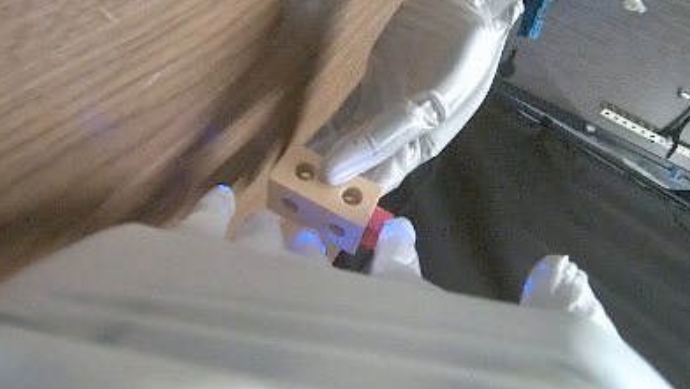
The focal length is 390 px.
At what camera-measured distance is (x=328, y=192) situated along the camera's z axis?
0.23 meters

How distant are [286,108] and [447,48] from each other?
140 millimetres

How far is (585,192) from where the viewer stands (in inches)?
38.58

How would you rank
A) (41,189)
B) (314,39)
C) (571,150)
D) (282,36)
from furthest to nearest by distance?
1. (571,150)
2. (314,39)
3. (282,36)
4. (41,189)

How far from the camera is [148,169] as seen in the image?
0.22 m

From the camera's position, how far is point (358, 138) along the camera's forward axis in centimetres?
22.5

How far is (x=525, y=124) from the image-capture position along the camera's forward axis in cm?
109.8

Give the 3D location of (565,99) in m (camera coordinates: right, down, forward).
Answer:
(1.217, -0.484, 2.115)

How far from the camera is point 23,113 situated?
0.484 ft

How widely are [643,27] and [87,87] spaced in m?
2.22

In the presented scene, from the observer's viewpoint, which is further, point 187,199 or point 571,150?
point 571,150

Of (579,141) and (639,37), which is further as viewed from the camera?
(639,37)

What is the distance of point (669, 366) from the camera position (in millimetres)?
751

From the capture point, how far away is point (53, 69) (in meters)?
0.15

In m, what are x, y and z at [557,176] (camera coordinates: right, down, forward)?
(0.548, -0.042, 0.994)

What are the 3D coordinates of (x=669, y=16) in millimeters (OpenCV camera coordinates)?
(1398, -707, 1639)

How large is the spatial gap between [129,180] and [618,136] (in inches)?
96.35

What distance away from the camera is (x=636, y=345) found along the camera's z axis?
0.77 meters

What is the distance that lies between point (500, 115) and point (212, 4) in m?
1.04

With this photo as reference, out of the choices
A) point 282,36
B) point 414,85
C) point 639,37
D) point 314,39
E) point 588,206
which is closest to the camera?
point 414,85

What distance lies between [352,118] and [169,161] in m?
0.14

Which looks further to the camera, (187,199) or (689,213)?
(689,213)

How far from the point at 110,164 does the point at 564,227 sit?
3.126 ft
